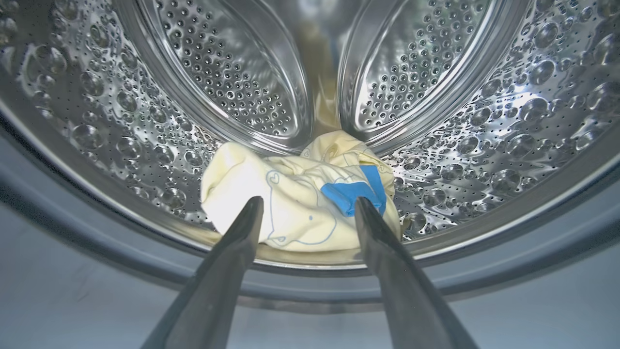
point (x=380, y=31) distance from lens (centimetres)	32.5
point (x=359, y=75) camera range (centimetres)	35.5
point (x=464, y=251) depth from viewpoint (centimetres)	14.8
camera-to-point (x=321, y=299) distance (centimetres)	15.9
point (x=366, y=45) camera depth (centimetres)	33.7
point (x=470, y=240) camera distance (centimetres)	14.9
distance point (x=380, y=31) to point (x=366, y=45) (centimetres)	2.5
